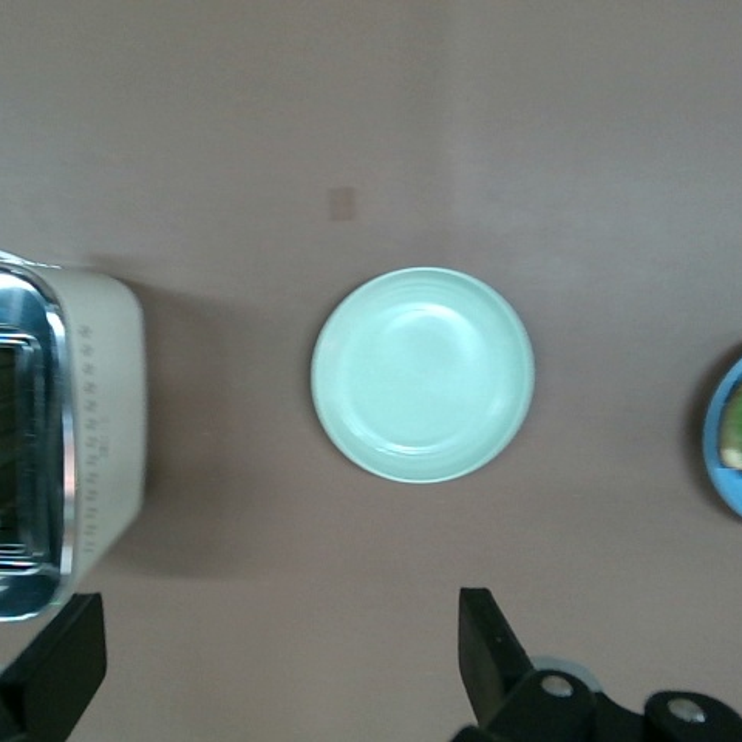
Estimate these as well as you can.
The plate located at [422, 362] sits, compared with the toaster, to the right in the photo.
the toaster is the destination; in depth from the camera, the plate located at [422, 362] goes closer
